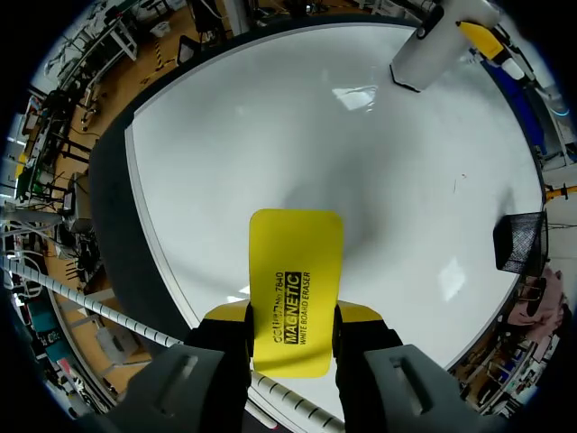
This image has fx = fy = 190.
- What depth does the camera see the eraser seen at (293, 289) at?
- Around 0.094 m
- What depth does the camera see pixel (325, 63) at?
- Around 0.176 m
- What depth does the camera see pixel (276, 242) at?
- Around 0.089 m
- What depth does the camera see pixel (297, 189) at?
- Around 0.168 m
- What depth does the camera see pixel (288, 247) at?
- Around 0.089 m
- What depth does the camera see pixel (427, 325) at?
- Around 0.159 m
